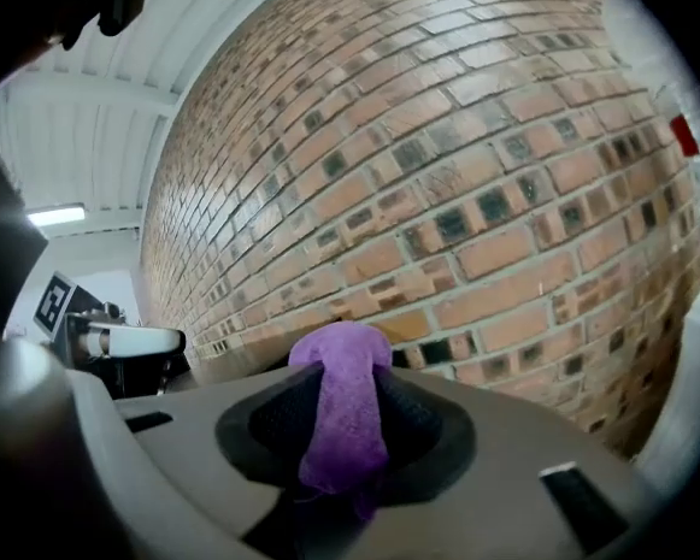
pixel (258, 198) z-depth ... 38cm
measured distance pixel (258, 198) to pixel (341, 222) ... 24cm
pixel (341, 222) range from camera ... 30cm
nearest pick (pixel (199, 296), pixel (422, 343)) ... Pixel (422, 343)
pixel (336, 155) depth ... 28cm
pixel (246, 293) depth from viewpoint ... 46cm
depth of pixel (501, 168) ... 18cm
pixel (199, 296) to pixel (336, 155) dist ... 77cm
